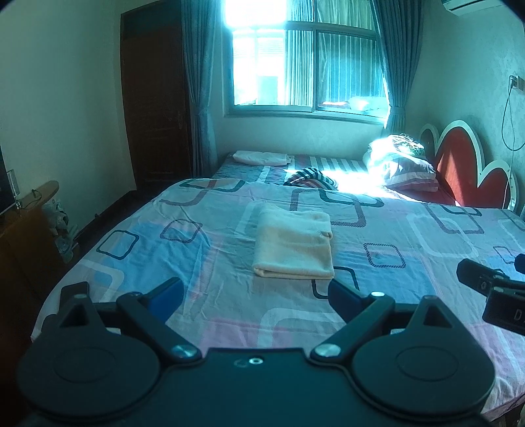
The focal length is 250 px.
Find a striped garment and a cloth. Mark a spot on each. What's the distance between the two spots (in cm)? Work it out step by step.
Striped garment: pixel (310, 177), depth ≈ 138.0 cm
Cloth: pixel (293, 244), depth ≈ 58.9 cm
Offset across the image ≈ 38.4 cm
Depth offset = 138.0 - 58.9 = 79.1 cm
Total distance = √(offset across the image² + depth offset²) = √(38.4² + 79.1²) = 87.9 cm
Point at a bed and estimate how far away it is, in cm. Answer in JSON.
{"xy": [210, 305], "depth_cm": 45.3}
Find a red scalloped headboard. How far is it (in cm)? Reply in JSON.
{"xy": [459, 164], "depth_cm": 135.7}
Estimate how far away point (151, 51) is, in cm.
192.4
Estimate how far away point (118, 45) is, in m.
1.902
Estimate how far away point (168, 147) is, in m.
2.456
